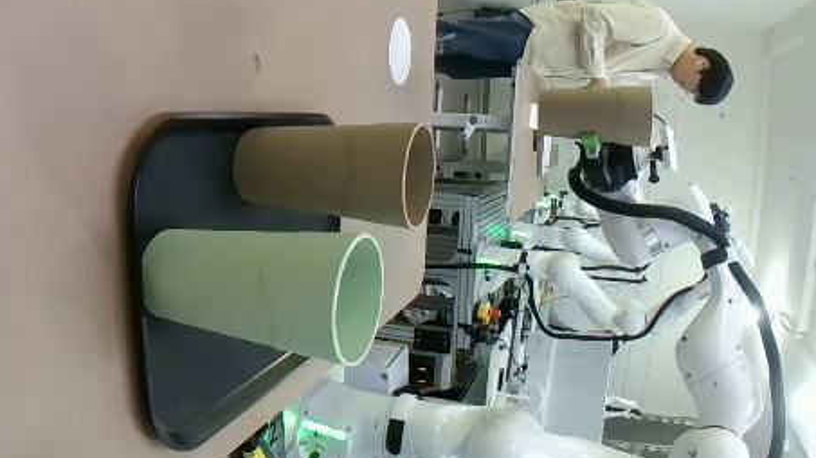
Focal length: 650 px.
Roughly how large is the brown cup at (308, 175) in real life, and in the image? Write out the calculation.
True size ≈ 16.7 cm
Edges: (235, 175), (433, 175)
Size in pixels = 433 − 235 = 198 px
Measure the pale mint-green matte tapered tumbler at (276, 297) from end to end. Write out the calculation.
True size ≈ 16.8 cm
Edges: (145, 294), (381, 300)
Size in pixels = √((381 − 145)² + (300 − 294)²) = 236 px
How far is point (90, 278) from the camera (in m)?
0.386
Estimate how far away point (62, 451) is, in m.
0.370
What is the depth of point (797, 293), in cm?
378.4
